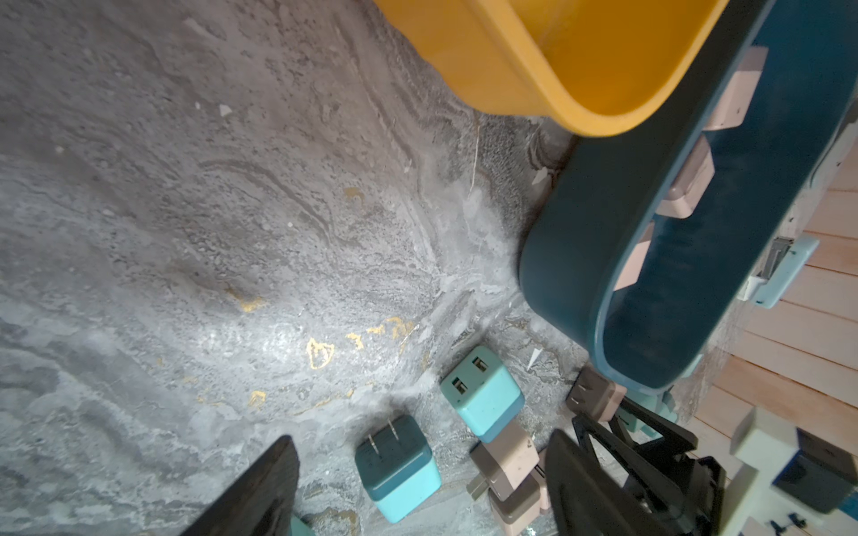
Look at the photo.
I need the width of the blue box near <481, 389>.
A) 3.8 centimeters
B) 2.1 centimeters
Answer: A
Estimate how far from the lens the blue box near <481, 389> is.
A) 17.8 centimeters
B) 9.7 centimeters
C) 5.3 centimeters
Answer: A
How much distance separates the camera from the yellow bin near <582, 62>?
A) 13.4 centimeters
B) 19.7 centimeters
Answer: A
